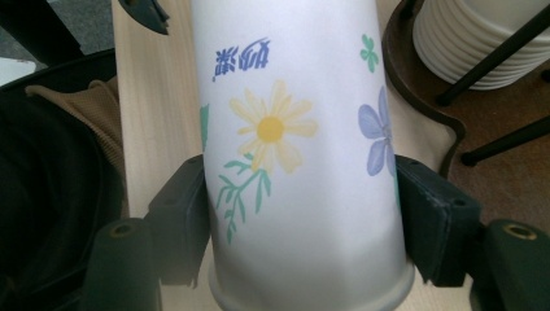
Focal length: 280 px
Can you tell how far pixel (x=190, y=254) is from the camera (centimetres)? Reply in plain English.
It's about 6.4 centimetres away.
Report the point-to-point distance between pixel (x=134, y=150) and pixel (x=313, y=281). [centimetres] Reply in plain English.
roughly 16.2 centimetres
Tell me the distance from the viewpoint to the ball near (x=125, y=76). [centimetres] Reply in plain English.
I don't see the ball anywhere in the frame.
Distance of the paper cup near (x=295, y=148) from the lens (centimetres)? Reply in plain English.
5.6 centimetres from the camera.
